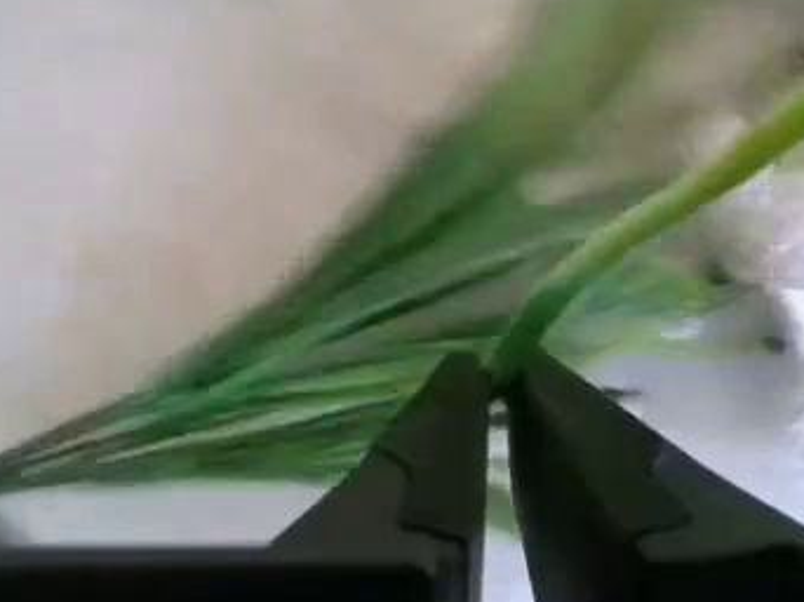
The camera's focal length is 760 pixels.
1. Where's the green stem at (753,146) relative to you, gripper frame, all three ways?
It's 1.4 inches to the right, 1.2 inches up and 0.5 inches forward.
